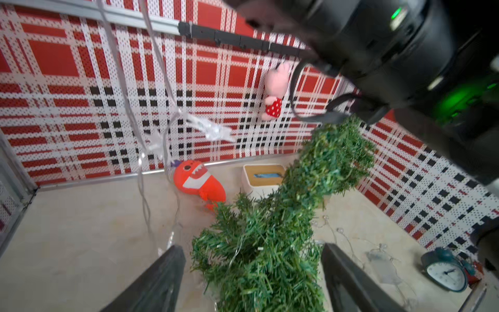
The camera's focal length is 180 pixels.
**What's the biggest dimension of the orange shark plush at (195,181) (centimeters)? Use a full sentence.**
A ruler laid along the orange shark plush at (195,181) would read about 16.9 cm.

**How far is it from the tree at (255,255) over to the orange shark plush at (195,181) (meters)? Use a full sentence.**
The 3D distance between the tree at (255,255) and the orange shark plush at (195,181) comes to 0.385 m.

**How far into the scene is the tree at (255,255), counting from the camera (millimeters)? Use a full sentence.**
The tree at (255,255) appears at a camera distance of 216 mm.

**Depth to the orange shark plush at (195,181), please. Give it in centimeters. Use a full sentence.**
The distance from the camera to the orange shark plush at (195,181) is 55.3 cm.

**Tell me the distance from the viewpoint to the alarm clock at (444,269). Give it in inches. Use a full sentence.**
Measured from the camera, the alarm clock at (444,269) is 19.6 in away.

